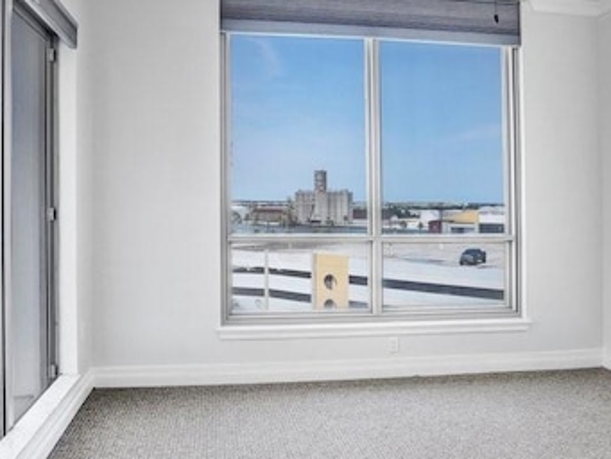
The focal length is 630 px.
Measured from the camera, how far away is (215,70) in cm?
420

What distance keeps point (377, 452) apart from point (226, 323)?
1594 millimetres

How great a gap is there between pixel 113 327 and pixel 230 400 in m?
0.92

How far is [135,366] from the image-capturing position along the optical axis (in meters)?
4.23

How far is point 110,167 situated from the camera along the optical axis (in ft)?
13.6

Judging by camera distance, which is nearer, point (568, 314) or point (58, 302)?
point (58, 302)

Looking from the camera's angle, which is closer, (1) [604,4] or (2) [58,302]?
(2) [58,302]

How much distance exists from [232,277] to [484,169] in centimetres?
203

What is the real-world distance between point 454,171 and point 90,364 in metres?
2.86

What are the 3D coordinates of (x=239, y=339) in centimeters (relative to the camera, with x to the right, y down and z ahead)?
(-45, 73, 432)

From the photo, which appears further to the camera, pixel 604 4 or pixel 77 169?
pixel 604 4

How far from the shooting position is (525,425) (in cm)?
353

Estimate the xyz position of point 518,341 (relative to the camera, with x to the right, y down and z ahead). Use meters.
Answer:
(1.54, 0.80, 4.63)

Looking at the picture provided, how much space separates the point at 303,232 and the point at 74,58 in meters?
1.89

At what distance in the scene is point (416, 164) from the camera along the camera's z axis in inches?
183

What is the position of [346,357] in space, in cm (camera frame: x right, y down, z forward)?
(29, 88, 446)

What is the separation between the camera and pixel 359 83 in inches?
180

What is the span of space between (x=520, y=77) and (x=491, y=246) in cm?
126

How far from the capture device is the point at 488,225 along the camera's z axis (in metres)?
4.75

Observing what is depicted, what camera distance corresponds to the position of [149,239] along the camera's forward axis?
4.20 m

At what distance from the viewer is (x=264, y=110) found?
446 cm
